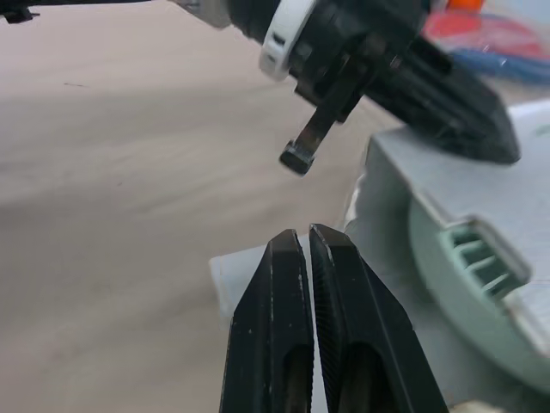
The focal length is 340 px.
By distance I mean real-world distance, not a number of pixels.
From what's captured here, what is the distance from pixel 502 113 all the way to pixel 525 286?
0.243ft

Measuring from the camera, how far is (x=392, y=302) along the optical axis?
0.066 m

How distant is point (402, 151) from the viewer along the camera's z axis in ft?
0.512

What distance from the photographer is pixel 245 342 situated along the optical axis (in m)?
0.059

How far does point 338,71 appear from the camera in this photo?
138 mm

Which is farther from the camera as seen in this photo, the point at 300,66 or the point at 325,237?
the point at 300,66

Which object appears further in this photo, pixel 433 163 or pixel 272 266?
pixel 433 163

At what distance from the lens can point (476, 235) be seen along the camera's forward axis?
0.126 metres

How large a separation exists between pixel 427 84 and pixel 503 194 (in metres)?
0.055

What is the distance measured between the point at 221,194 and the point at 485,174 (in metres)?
0.168

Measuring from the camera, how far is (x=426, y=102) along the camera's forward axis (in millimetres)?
131

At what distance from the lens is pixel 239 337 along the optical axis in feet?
0.198

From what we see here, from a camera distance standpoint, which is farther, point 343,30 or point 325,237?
point 343,30

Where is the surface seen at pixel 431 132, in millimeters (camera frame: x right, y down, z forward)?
(66, -32, 143)

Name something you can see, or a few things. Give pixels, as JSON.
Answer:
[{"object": "pale green fan", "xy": [469, 280]}]

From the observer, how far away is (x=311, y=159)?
0.139 metres

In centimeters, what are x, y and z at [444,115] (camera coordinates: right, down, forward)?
(6.6, -3.6, 13.1)
